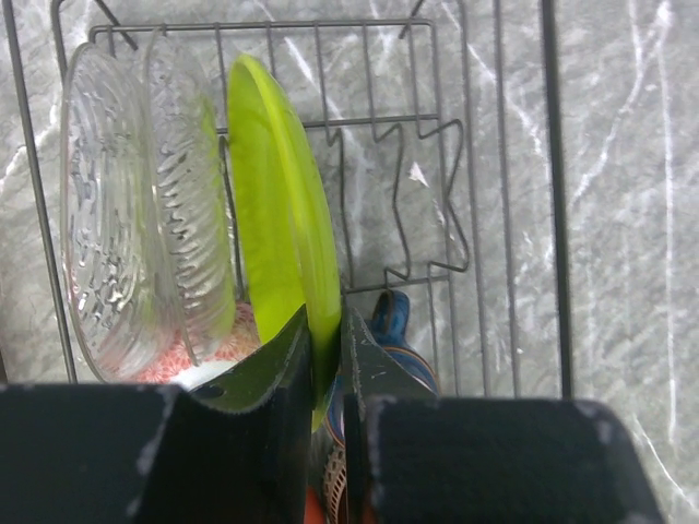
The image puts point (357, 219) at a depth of 0.303m.
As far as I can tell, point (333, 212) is 0.300m from the camera.
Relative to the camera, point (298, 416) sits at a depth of 0.103m.
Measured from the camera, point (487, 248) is 0.322m away.
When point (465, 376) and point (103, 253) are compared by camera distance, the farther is point (465, 376).
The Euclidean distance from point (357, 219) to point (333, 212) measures 0.018m.
